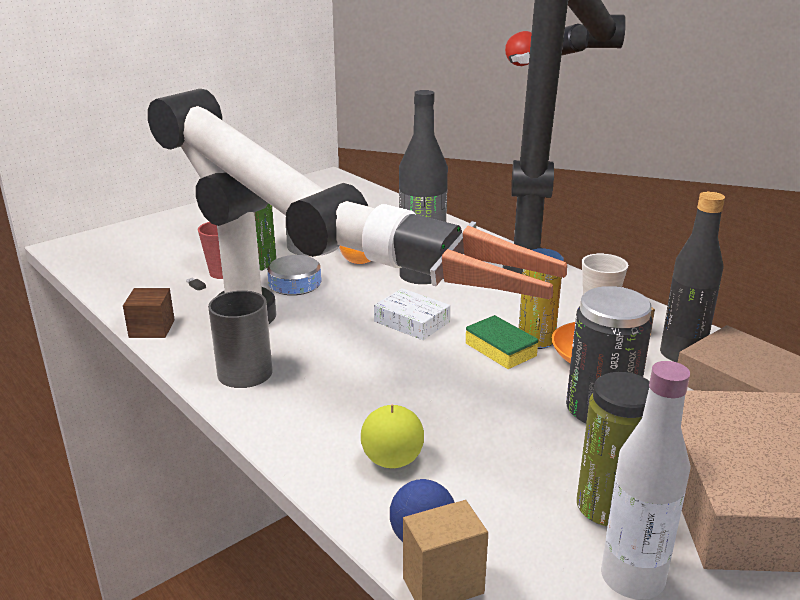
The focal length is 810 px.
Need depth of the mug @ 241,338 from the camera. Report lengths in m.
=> 1.013 m
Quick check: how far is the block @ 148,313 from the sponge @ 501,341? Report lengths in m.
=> 0.496 m
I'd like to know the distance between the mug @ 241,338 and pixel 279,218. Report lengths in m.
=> 0.583 m
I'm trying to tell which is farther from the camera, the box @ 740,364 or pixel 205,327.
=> Pixel 205,327
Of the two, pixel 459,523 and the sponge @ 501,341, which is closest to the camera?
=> Pixel 459,523
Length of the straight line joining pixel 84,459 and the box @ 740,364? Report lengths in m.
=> 1.298 m
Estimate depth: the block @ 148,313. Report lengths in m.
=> 1.141 m
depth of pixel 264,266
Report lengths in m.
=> 1.356 m
